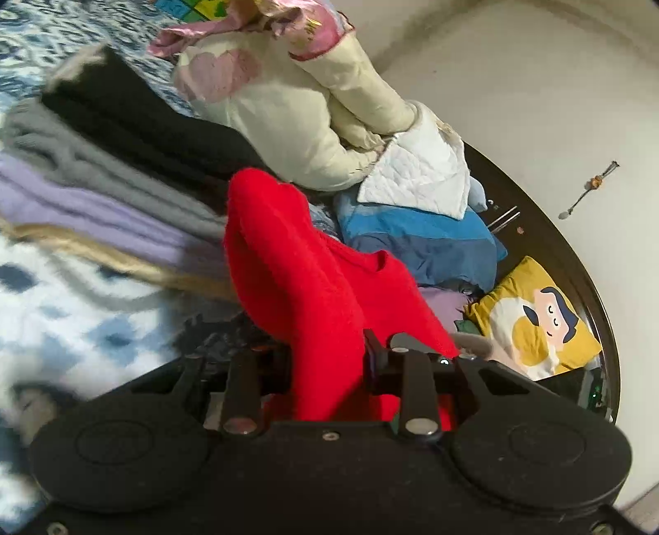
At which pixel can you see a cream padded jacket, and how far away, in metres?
(288, 119), 0.572 metres

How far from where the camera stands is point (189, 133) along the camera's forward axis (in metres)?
0.22

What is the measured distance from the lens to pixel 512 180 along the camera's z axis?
3.232 ft

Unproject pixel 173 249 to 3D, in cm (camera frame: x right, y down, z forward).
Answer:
(-12.2, -1.3, 21.6)

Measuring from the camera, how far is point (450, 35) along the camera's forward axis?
1.29 meters

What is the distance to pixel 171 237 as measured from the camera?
0.698ft

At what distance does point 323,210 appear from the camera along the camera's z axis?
2.725ft

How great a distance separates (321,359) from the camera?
103 mm

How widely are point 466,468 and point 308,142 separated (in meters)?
0.64

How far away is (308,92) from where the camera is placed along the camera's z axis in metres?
0.55

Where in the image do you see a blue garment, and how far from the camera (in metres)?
(416, 239), 0.725 metres

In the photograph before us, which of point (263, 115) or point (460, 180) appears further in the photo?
point (460, 180)

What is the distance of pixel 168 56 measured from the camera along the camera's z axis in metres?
0.66

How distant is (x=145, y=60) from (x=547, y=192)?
137.6 cm

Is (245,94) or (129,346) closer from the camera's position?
(129,346)

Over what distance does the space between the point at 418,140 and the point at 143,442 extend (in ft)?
2.83

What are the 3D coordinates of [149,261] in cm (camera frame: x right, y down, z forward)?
(-14.3, -0.3, 21.1)

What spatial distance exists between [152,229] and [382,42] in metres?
1.84

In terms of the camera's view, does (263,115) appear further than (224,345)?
Yes

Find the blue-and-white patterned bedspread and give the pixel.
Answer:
[62,313]
